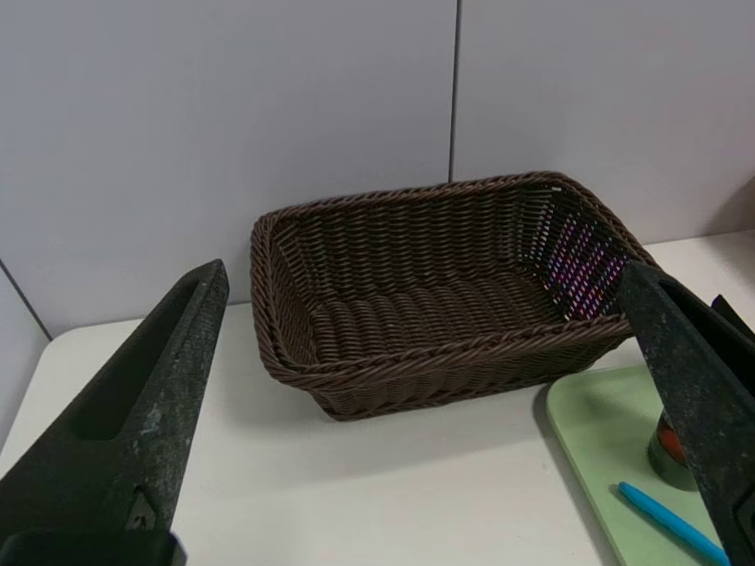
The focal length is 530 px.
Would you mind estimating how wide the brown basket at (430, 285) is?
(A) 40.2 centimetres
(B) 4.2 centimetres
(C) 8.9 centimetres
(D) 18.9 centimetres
D
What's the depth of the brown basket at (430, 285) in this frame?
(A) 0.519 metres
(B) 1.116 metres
A
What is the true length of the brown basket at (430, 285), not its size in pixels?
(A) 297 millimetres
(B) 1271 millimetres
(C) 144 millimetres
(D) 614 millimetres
A
